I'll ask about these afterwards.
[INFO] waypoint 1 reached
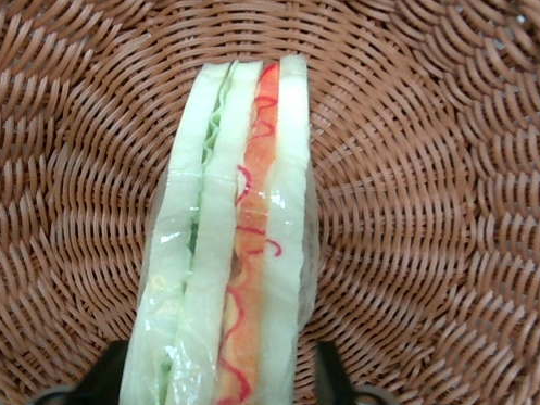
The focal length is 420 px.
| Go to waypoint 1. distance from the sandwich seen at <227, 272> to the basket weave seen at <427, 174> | 12.1 cm |
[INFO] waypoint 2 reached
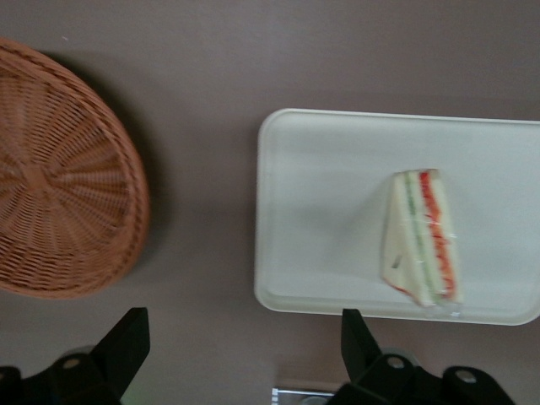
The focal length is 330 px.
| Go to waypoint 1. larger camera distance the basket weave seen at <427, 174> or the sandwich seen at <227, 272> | the basket weave |
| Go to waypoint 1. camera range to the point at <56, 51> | 18.9 cm |
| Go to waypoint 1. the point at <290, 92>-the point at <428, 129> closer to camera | the point at <290, 92> |
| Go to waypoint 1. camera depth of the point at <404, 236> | 21.2 cm |
